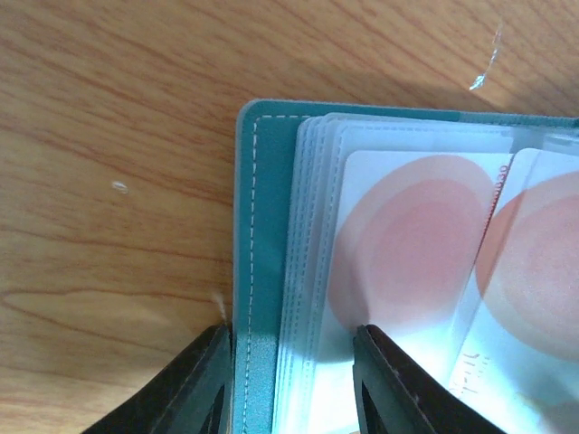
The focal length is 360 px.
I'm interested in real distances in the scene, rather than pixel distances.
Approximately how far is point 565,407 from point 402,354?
0.108 metres

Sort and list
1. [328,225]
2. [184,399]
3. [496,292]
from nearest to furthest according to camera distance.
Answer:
[184,399], [328,225], [496,292]

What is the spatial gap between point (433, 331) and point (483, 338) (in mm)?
23

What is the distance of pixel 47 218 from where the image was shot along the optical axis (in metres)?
0.074

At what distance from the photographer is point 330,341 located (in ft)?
0.312

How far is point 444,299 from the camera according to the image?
0.103 metres

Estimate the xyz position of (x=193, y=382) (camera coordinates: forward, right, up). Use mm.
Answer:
(66, -18, -31)

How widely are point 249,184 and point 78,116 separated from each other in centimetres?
3.7

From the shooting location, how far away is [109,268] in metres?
0.081

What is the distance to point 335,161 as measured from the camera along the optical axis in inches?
3.06

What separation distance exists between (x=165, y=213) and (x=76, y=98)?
0.095 ft

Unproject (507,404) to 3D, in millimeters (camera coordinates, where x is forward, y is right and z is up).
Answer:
(129, 81, -69)

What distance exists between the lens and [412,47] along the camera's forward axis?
0.087m

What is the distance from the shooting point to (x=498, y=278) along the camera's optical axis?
10.8 centimetres

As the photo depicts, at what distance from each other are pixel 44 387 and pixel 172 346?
1.21 inches

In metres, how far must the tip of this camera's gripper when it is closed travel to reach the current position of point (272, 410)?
0.024

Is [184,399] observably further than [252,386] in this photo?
No

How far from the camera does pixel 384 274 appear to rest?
92 mm

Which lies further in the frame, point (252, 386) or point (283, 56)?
point (252, 386)

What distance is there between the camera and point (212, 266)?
89mm

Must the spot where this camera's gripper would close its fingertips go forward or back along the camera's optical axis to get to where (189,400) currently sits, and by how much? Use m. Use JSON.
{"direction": "back", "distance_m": 0.031}

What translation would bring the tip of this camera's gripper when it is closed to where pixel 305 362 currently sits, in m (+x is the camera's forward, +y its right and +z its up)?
(0.002, 0.004, -0.005)

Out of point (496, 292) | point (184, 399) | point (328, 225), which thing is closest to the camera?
point (184, 399)

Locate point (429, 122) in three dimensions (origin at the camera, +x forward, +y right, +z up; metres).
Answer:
(0.082, 0.033, 0.022)

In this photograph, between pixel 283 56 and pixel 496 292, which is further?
pixel 496 292

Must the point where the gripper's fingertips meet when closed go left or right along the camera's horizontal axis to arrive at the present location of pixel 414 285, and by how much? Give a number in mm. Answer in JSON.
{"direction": "right", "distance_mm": 34}

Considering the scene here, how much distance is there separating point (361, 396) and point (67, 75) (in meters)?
0.098
